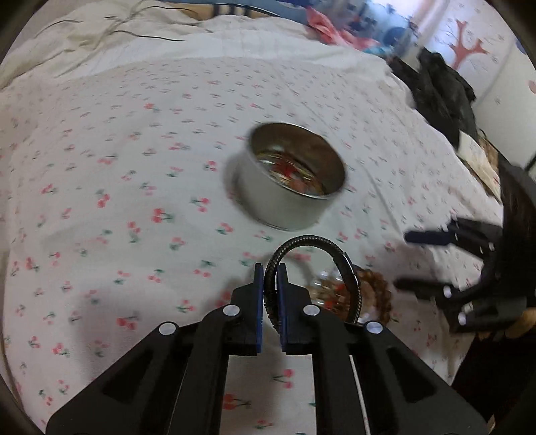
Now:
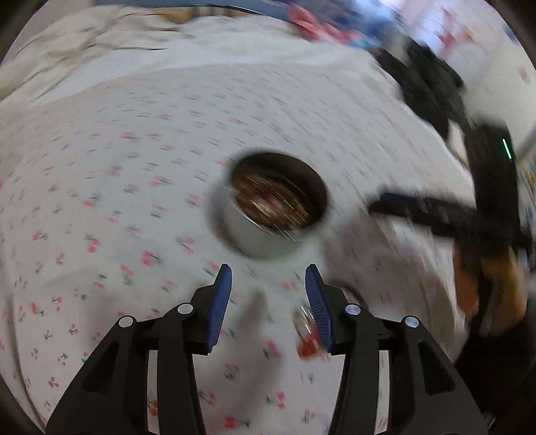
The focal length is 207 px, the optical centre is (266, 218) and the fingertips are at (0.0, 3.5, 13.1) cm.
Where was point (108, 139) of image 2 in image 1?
[129, 109]
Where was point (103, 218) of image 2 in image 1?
[117, 176]
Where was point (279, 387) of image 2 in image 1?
[287, 362]
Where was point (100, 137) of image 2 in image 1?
[121, 108]
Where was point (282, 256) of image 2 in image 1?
[299, 223]
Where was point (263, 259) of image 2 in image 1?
[277, 226]
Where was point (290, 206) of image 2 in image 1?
[306, 178]
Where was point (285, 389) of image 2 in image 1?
[294, 365]
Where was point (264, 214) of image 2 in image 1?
[283, 181]
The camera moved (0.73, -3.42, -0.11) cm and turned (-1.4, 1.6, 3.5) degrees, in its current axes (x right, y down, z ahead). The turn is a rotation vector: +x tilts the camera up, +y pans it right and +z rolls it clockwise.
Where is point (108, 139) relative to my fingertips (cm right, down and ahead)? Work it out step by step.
In image 1: (129, 109)
Lens distortion: too large to triangulate
Estimated depth ≈ 18.5 cm
Right of the camera ≈ -19.6 cm
Down from the camera ≈ -9.8 cm
From the fingertips = (right, down, depth) − fingertips = (-19.6, -9.8, 18.5) − (0.0, 3.5, 13.1) = (-19.6, -13.3, 5.4) cm
Is that point where the fingertips would close? no
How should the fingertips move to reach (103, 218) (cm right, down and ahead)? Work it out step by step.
In image 1: (117, 176)
Lens distortion: too large to triangulate
Estimated depth ≈ 14.9 cm
Right of the camera ≈ -15.3 cm
Down from the camera ≈ 0.0 cm
From the fingertips = (right, down, depth) − fingertips = (-15.3, 0.0, 14.9) − (0.0, 3.5, 13.1) = (-15.3, -3.5, 1.8) cm
Is that point where the fingertips would close? no
